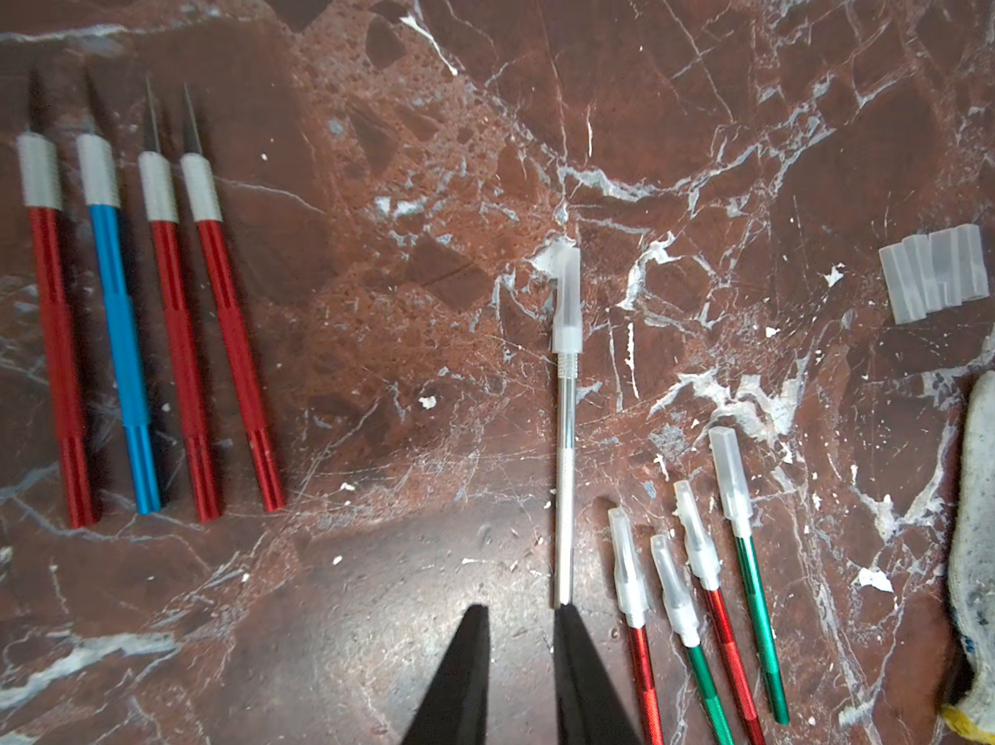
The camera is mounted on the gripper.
offset from gripper axis to the blue handle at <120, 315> ... Left by 13 cm / up by 4 cm.
jaw tip to the translucent protective cap at <628, 577> distance ... 10 cm.
the blue handle along-axis offset from the fingertips ... 7 cm.
